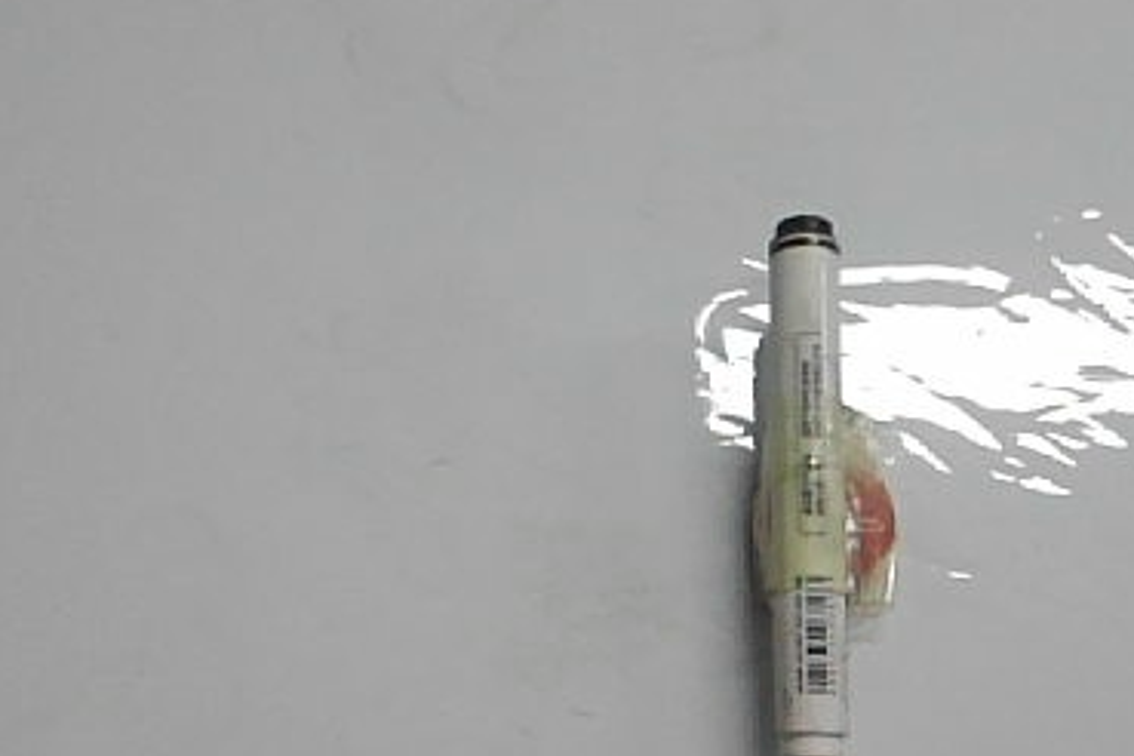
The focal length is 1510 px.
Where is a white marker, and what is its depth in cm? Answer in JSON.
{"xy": [806, 548], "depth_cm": 30.0}
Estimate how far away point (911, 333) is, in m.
0.346
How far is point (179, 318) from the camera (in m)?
0.347
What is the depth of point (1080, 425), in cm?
33.8
